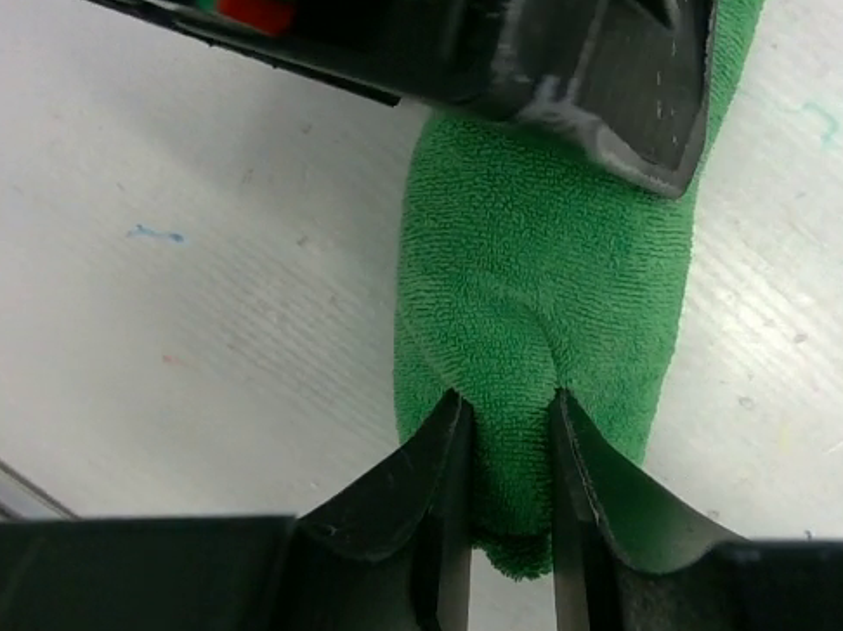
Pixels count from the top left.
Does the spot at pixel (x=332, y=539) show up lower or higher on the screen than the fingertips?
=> The spot at pixel (x=332, y=539) is lower in the image.
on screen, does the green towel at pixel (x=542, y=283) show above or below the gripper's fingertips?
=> In the 2D image, the green towel at pixel (x=542, y=283) is above the gripper's fingertips.
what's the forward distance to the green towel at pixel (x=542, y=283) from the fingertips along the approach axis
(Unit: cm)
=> Around 0.8 centimeters to go.
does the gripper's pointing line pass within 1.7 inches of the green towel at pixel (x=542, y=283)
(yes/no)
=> Yes
